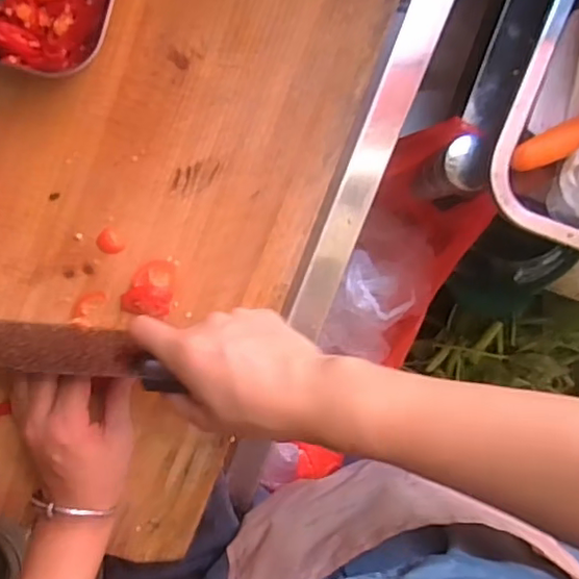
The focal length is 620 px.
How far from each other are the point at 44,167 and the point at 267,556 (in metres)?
0.31

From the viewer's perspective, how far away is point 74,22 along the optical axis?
0.40m

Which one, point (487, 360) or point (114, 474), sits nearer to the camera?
point (114, 474)

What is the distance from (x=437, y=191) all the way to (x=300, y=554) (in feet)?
0.98

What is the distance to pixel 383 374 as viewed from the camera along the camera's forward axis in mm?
340

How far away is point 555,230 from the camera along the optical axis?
1.502 feet

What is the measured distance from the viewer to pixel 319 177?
0.46m

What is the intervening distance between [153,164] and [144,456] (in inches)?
8.37

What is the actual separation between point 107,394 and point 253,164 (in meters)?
0.19

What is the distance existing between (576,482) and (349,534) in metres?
0.14

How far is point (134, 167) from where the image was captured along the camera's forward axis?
0.43m

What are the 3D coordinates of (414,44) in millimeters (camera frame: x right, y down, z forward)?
(85, -177, 490)

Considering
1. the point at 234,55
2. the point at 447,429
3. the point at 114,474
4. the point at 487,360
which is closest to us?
the point at 447,429

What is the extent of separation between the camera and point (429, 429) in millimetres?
315

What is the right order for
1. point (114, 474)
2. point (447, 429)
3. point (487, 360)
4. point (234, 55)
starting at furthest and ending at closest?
1. point (487, 360)
2. point (234, 55)
3. point (114, 474)
4. point (447, 429)

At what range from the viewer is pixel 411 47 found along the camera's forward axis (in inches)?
19.29

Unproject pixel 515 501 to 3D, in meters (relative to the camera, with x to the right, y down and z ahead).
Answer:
(0.103, 0.100, 0.304)

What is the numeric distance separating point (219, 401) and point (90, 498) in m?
0.12

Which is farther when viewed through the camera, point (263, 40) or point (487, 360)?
point (487, 360)

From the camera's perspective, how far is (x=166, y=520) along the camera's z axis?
0.44 m

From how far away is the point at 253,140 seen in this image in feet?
1.45

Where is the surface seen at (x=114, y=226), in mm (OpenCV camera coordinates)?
(-127, -44, 426)

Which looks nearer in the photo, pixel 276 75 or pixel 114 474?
pixel 114 474
